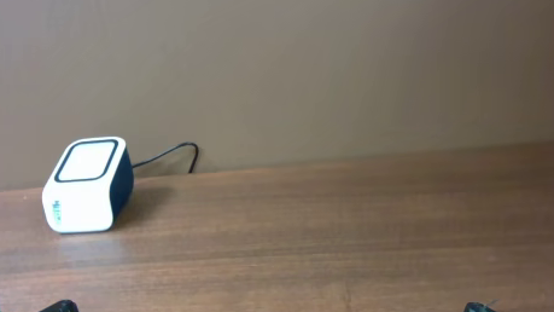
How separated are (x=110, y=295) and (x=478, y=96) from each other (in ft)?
1.88

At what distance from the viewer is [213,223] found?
488 millimetres

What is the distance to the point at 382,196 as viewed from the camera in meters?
0.52

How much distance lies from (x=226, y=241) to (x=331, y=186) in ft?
0.59

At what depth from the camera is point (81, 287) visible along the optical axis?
39.3cm

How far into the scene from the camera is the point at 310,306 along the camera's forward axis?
0.34 meters

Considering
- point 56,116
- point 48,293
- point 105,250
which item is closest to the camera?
point 48,293

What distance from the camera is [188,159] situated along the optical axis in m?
0.64

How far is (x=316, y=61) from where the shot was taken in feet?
1.91

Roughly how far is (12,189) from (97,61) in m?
0.27

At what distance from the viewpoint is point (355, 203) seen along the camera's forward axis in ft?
1.66

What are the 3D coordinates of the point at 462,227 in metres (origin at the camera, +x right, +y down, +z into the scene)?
(0.209, 0.081, 0.438)

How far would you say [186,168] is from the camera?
2.106 feet

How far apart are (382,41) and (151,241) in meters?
0.42

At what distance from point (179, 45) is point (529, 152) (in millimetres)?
550

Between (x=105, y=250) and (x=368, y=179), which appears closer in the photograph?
(x=105, y=250)

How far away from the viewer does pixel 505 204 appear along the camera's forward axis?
47.4 cm

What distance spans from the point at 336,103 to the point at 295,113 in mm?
64

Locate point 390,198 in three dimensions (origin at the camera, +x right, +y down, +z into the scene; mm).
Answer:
(148, 56, 511)

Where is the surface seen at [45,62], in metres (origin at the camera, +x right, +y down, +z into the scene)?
(-0.342, -0.138, 0.575)

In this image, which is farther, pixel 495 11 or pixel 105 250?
pixel 495 11

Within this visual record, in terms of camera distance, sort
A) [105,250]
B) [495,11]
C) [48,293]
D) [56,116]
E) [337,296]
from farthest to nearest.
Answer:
[56,116] > [495,11] > [105,250] > [48,293] > [337,296]

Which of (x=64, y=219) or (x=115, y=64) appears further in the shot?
(x=115, y=64)
